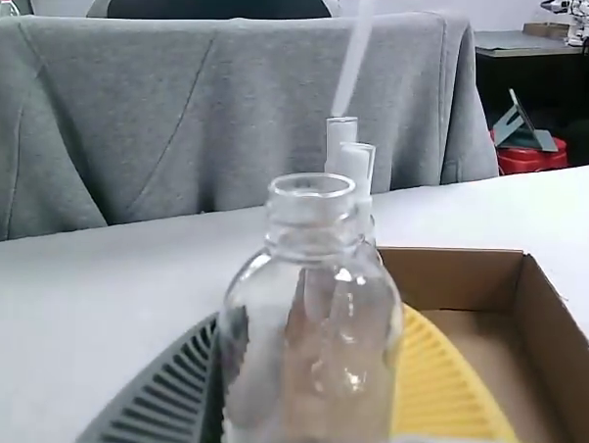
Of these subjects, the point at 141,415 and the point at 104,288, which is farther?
the point at 104,288

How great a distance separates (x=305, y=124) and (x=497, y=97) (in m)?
1.625

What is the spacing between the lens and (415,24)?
17.55 inches

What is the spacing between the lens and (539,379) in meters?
0.267

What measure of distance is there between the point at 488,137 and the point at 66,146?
474 millimetres

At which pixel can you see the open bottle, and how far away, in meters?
(309,285), 0.092 meters

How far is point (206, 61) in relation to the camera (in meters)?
0.395

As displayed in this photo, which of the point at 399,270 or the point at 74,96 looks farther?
the point at 74,96

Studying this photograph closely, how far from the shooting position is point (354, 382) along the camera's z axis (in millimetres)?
92

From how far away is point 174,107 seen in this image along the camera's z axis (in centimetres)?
41.0

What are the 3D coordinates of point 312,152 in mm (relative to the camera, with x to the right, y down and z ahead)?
(19, -74, 471)

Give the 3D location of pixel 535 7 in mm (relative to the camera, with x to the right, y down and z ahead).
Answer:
(1147, -1017, 2113)

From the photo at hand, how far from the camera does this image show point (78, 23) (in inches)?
15.05

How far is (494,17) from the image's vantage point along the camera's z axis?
2112 millimetres

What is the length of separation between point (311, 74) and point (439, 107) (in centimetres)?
16.3

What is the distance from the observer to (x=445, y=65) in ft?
1.560

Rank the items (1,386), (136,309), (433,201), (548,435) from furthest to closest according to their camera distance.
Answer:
(433,201) → (136,309) → (1,386) → (548,435)

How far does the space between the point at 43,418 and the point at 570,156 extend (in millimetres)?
1763
